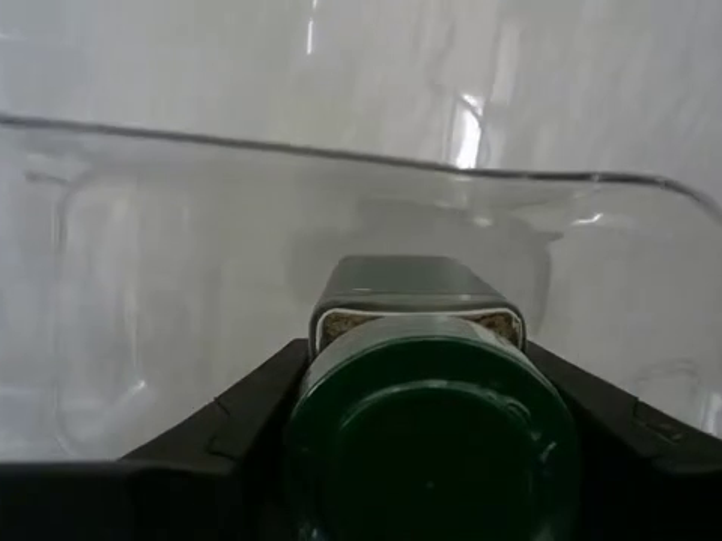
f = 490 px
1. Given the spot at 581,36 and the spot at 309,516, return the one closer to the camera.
spot at 309,516
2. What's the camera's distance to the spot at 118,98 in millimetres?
211
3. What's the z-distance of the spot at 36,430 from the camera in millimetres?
237
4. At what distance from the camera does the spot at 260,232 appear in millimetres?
218
